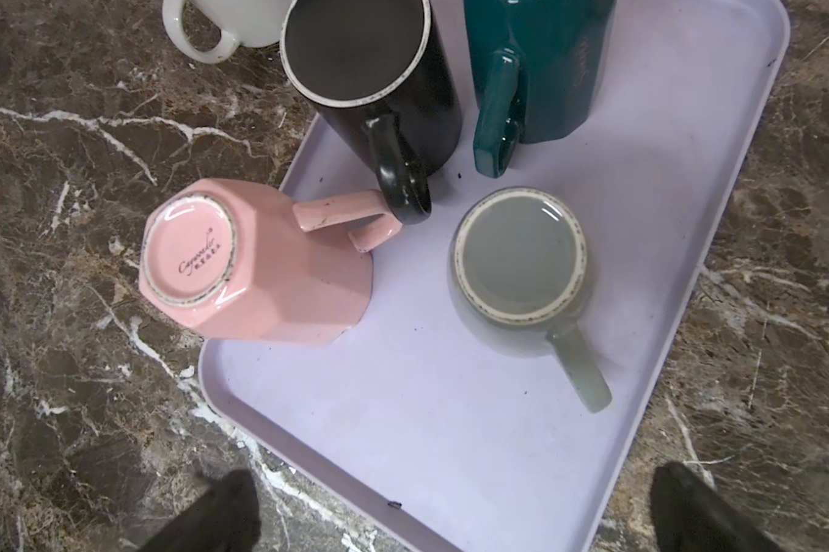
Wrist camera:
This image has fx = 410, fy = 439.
> If a marble started at the pink mug @ 247,270 and rolled straight toward the right edge of the photo, would it cross the photo's centre line?
Yes
> If you crop this photo from the top edge downward, is the black mug @ 361,52 the last of the two to be cut away, compared with the pink mug @ 247,270?
No
